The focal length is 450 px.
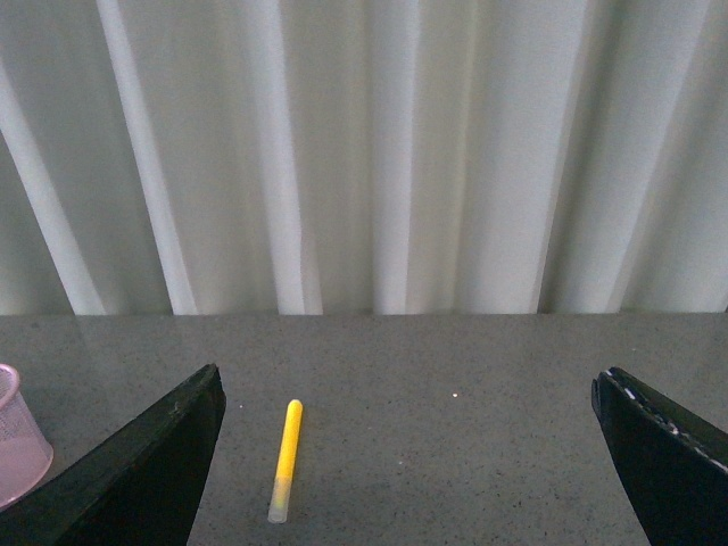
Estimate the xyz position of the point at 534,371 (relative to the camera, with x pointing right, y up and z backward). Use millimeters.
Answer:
(202, -111, -537)

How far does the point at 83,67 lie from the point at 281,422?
0.473 m

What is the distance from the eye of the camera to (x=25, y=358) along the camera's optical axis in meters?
0.578

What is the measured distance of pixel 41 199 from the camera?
56.4 centimetres

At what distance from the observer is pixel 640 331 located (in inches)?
23.83

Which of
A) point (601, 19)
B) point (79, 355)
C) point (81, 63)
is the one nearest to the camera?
point (601, 19)

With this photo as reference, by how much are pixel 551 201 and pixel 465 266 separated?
0.512ft

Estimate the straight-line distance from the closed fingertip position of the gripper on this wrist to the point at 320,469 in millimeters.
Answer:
362

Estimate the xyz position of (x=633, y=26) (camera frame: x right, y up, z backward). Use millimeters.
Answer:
(292, 274, -487)

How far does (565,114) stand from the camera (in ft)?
1.613

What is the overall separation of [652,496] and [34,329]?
756mm

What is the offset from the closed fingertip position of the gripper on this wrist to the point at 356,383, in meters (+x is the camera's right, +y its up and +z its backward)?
(-0.017, -0.100, -0.424)

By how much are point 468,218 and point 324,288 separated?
226 mm

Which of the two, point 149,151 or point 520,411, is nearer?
point 520,411

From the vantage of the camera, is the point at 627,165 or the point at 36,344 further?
the point at 36,344

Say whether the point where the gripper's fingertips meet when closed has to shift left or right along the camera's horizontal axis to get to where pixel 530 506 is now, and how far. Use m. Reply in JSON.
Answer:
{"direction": "right", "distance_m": 0.134}

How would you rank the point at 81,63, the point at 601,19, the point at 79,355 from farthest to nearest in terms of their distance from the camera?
the point at 79,355 > the point at 81,63 > the point at 601,19

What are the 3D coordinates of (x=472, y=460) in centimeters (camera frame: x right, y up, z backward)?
(10.2, -17.2, -42.7)

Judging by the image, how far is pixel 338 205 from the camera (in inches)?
24.24

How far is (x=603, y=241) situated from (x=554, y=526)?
0.376m

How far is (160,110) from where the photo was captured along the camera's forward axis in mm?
515

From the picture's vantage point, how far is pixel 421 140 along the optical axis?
0.528 metres

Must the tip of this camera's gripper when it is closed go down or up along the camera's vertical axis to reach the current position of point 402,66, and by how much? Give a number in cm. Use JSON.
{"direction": "up", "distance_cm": 25.2}

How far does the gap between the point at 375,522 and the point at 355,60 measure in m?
0.482

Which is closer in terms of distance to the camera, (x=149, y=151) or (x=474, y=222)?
(x=149, y=151)

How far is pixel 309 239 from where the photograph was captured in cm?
59.9

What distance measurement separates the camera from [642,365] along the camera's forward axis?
0.543 metres
